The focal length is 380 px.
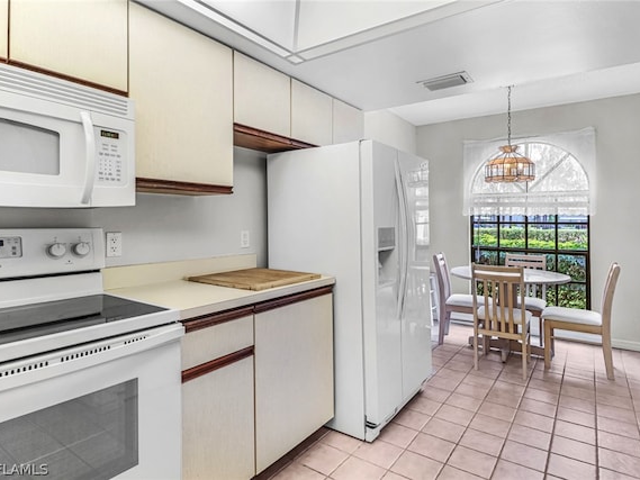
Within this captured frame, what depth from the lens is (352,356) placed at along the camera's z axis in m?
2.26

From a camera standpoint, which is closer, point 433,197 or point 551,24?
point 551,24

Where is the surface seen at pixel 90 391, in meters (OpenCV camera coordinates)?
(-0.70, 0.46, 1.18)

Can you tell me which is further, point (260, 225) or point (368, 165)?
point (260, 225)

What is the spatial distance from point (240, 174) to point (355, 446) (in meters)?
1.77

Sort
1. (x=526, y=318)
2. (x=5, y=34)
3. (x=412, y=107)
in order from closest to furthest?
(x=5, y=34) → (x=526, y=318) → (x=412, y=107)

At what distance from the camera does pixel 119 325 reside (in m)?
1.25

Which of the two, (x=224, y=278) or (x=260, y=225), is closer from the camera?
(x=224, y=278)

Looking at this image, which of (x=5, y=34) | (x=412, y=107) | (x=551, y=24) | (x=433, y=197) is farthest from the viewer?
(x=433, y=197)

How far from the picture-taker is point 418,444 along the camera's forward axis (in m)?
2.19

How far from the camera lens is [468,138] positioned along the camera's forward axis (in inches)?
186

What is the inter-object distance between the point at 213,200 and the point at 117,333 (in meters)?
1.21

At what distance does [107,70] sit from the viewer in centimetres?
151

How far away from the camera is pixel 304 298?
2.07 metres

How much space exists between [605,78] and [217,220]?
357 centimetres

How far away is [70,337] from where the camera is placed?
3.71ft

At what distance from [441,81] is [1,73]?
228 cm

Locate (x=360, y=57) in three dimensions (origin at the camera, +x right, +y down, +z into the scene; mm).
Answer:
(226, -1015, 2136)

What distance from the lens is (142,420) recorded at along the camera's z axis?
1.32 m

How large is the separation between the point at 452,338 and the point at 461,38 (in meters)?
3.18

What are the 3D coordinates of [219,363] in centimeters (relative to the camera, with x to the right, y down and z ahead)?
(-42, 52, 162)

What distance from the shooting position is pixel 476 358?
3299 mm

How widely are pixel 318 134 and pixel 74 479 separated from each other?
2151 millimetres
